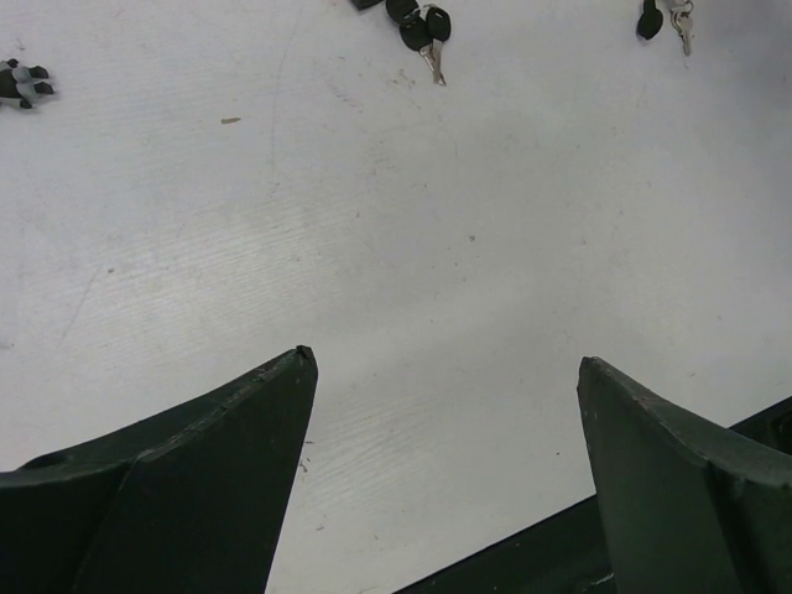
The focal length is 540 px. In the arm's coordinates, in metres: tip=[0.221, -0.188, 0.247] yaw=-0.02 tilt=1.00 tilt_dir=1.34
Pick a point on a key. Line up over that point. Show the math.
Key: pixel (645, 30)
Going straight down, the gripper lands at: (353, 352)
Gap right in the picture ≈ 0.234 m
Gap up in the picture ≈ 0.271 m
Picture right, in the arm's axes = (cos(yaw), sin(yaw)) = (cos(-0.02), sin(-0.02)) = (1.000, -0.020)
Picture up, in the arm's axes = (-sin(yaw), cos(yaw)) = (0.020, 1.000)
Move = gap right × picture right + gap up × picture up = 0.234 × (1.000, -0.020) + 0.271 × (0.020, 1.000) = (0.239, 0.266) m
Target = tip + move = (0.221, -0.188) + (0.239, 0.266) = (0.460, 0.078) m
Distance to move = √(0.239² + 0.266²) = 0.358 m
Lined up already (within 0.02 m)? 0.358 ≥ 0.02, so no
